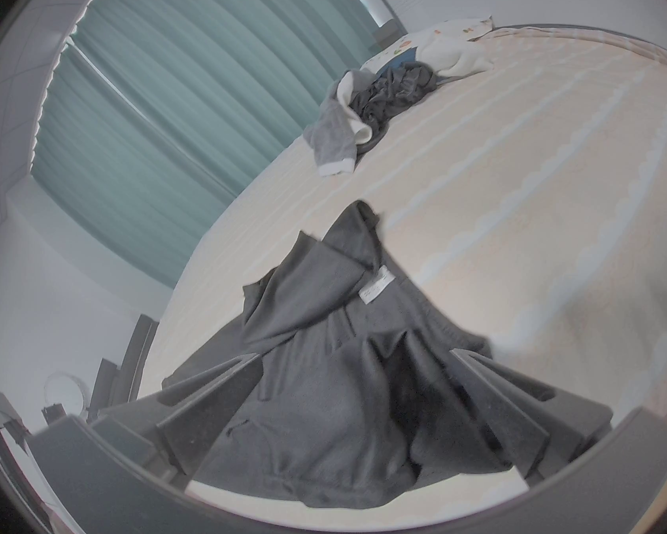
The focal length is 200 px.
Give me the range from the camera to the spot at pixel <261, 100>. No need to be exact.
about 115 cm

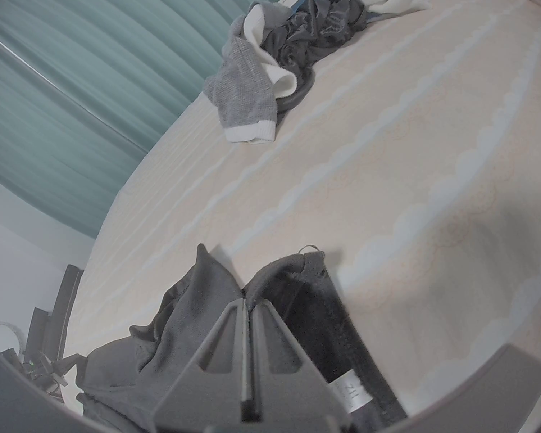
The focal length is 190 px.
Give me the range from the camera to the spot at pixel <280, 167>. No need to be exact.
about 19 cm

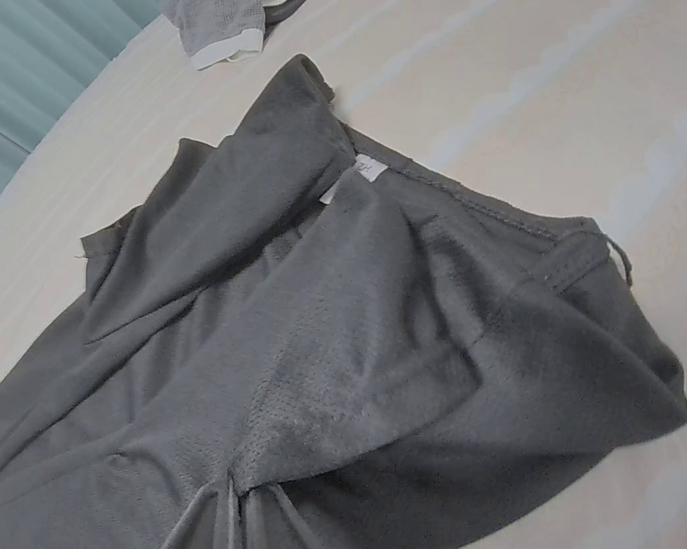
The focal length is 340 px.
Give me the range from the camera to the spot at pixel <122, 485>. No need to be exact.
about 13 cm

